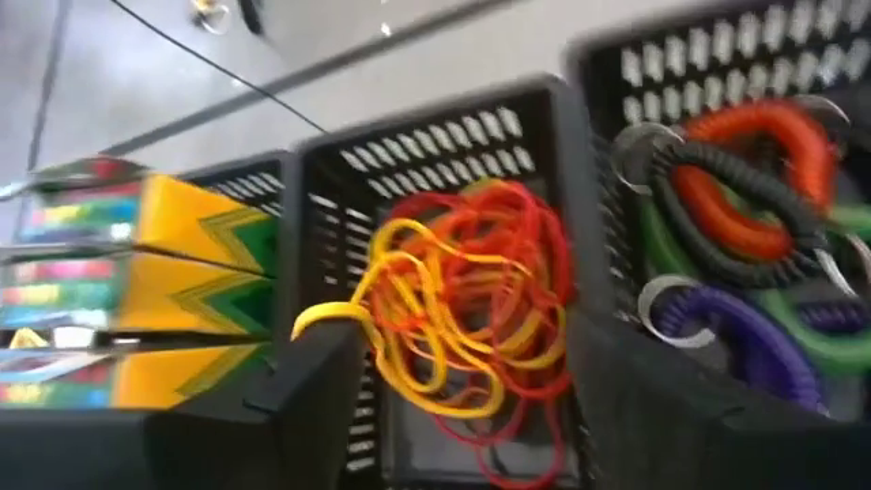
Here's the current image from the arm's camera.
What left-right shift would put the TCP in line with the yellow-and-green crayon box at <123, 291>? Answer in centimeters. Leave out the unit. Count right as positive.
-10.8
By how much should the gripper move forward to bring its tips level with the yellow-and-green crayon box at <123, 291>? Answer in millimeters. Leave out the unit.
28
